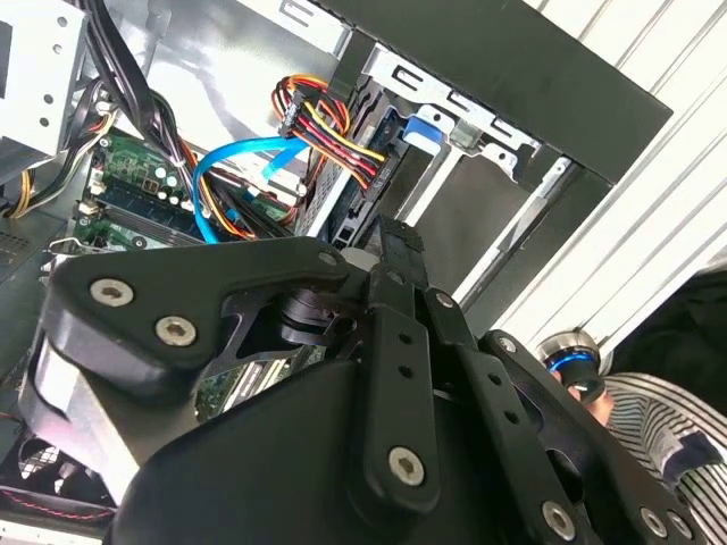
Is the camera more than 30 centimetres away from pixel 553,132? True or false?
False
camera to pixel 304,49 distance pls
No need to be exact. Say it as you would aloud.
Thirty-two centimetres
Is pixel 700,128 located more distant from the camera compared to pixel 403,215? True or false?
True
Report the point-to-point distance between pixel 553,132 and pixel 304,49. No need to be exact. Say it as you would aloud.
Twenty-one centimetres
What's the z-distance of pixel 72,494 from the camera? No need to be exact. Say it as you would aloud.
Thirty-three centimetres
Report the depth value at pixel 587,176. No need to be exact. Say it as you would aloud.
Nineteen centimetres
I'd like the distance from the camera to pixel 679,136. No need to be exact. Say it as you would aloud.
Thirty-seven centimetres
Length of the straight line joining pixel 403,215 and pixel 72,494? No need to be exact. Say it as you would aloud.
Thirty-two centimetres
